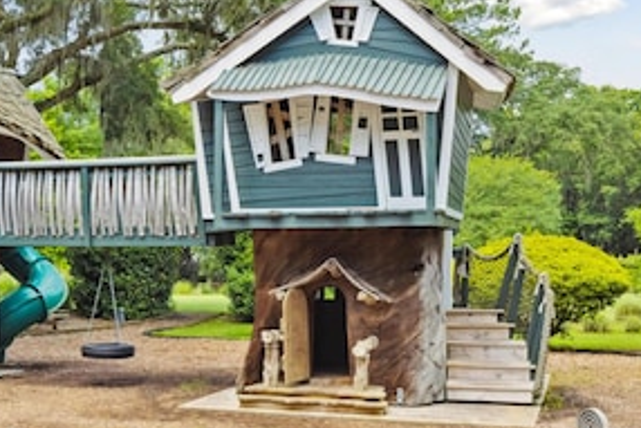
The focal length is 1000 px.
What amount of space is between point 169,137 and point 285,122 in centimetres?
1341

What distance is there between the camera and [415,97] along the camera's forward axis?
11.8 metres

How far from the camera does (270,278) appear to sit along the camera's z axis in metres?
13.3

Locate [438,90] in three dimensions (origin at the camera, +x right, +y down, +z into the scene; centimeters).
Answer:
(134, -143, 1194)

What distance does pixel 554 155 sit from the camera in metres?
52.6

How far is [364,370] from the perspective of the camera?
41.3 ft

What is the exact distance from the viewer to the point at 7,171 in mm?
14488

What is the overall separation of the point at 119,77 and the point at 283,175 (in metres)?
12.3

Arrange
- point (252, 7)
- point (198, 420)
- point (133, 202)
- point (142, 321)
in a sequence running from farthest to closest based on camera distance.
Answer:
point (142, 321)
point (252, 7)
point (133, 202)
point (198, 420)

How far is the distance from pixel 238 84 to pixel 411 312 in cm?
360

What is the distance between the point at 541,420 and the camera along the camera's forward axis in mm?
12337

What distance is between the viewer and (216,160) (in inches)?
510

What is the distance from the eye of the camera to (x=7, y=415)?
11.5 m

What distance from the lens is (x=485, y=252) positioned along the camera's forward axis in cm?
2233

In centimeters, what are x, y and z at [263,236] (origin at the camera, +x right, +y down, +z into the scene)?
(-77, 30, 1348)

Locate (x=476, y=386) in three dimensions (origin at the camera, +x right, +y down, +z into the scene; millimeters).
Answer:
(1985, 2237, 13376)

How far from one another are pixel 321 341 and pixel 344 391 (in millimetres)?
2913

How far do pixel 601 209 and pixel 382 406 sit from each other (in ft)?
161

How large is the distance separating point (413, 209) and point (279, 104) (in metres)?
2.19

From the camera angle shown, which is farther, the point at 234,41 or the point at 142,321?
the point at 142,321

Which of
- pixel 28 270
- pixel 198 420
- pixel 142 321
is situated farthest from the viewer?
pixel 142 321

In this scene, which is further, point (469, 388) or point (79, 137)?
point (79, 137)

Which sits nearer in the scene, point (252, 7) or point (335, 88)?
point (335, 88)
